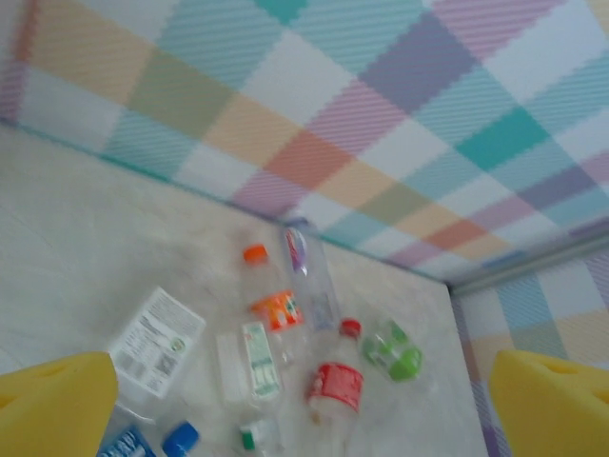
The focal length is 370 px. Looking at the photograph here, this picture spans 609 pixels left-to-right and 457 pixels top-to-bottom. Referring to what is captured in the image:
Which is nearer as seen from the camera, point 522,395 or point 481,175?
point 522,395

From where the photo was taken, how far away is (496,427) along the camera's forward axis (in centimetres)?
73.9

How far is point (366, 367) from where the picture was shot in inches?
22.57

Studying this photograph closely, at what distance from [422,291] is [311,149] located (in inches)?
17.47

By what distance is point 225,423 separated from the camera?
1.319ft

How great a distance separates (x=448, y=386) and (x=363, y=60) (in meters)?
0.597

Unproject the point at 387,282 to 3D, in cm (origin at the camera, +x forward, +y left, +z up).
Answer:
(70.3, -16.7, -9.9)

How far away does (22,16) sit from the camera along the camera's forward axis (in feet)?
1.021

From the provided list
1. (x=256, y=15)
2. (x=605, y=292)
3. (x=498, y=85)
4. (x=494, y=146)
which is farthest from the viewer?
(x=605, y=292)

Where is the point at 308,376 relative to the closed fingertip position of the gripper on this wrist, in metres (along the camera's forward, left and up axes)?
(0.404, -0.012, -0.160)

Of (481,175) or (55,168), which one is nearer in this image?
(55,168)

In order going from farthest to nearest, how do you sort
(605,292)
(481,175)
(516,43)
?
(605,292)
(481,175)
(516,43)

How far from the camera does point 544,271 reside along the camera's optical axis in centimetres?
75.4

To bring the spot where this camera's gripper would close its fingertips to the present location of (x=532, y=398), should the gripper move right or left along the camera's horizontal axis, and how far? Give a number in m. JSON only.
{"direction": "right", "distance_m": 0.048}

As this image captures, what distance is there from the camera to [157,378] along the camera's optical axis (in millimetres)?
330

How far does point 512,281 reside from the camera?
2.596ft

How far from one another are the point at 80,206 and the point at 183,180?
0.446ft

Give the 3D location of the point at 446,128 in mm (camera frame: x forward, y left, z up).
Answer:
(446, -177, 122)

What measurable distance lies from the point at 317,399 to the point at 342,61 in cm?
38.4

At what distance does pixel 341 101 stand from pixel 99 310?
331mm

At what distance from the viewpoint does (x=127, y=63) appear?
1.157ft

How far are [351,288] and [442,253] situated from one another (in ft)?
0.765

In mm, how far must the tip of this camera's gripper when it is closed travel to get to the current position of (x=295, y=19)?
319

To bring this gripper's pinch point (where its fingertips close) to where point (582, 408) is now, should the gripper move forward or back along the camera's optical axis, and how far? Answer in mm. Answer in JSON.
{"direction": "back", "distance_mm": 28}

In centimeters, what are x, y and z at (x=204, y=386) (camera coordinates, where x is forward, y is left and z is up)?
(40.5, 10.3, -17.0)

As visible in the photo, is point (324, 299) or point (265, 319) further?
point (324, 299)

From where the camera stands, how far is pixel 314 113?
1.373 feet
